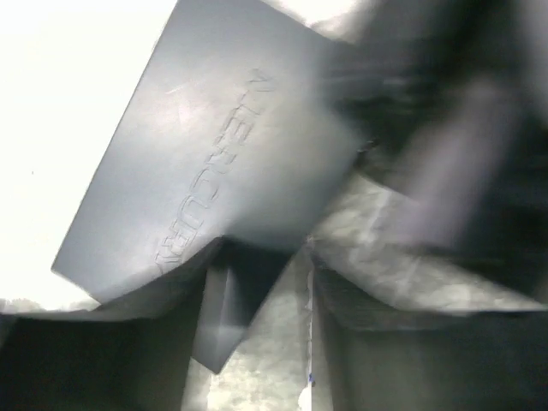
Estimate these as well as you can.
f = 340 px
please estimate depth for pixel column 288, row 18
About 13.8 cm.

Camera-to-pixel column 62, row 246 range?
About 16.4 cm.

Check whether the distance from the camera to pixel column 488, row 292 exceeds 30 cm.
No.

